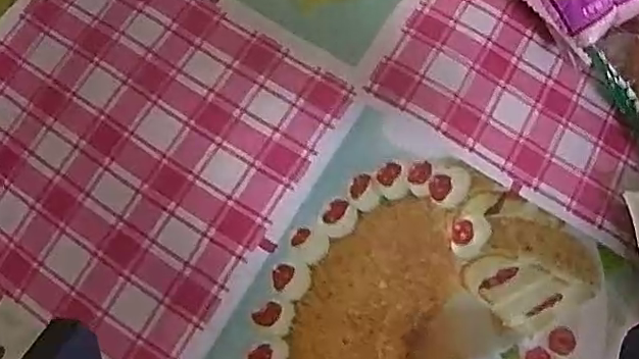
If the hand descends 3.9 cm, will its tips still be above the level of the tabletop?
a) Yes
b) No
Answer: a
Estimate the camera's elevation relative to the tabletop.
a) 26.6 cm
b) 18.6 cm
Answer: b
